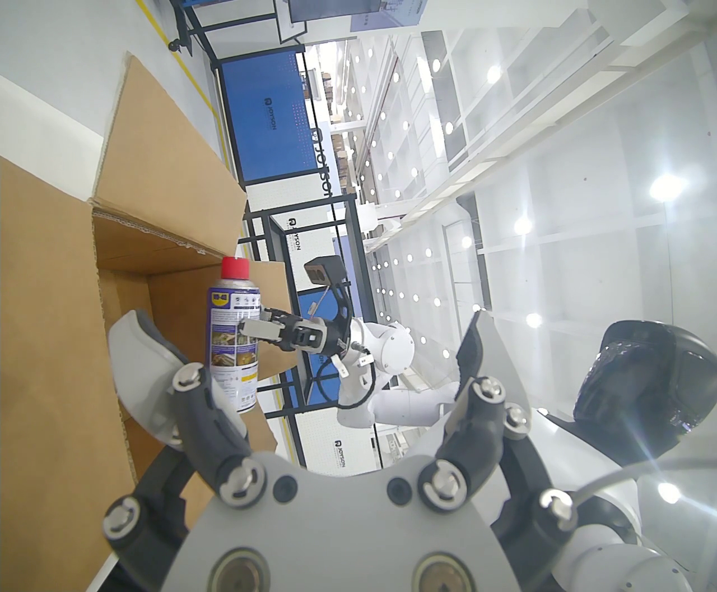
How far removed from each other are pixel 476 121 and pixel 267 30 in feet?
11.481

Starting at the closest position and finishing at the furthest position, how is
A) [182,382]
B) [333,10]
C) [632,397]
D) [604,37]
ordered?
[182,382] → [632,397] → [333,10] → [604,37]

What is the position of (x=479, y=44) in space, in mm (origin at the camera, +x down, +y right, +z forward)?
(-3942, 2099, 3824)

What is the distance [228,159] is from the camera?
3.159 metres

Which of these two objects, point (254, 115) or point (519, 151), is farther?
point (519, 151)

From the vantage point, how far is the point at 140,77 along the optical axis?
20.7cm

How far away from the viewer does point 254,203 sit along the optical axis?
132.85 inches

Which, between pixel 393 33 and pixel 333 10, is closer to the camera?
pixel 333 10

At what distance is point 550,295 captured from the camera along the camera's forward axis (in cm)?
404.1

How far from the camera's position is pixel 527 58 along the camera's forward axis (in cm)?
348.2

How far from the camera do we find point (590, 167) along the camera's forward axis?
11.200 ft

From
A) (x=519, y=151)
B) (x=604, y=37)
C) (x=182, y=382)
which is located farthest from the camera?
(x=519, y=151)

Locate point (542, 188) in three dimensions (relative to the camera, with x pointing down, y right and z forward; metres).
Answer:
(-1.722, 3.056, 3.952)

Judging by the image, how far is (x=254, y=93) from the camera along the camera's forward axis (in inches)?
126.66

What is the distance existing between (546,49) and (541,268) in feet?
9.928

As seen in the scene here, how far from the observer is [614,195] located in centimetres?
322.8

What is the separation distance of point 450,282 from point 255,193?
434.9cm

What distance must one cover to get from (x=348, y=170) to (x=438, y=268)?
306.5cm

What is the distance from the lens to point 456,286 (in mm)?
5732

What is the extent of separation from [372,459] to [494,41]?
6120 millimetres

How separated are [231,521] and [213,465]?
0.057 feet

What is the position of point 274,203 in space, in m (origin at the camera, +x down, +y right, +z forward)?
(-1.241, -0.865, 3.398)

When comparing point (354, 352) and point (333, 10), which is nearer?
point (354, 352)
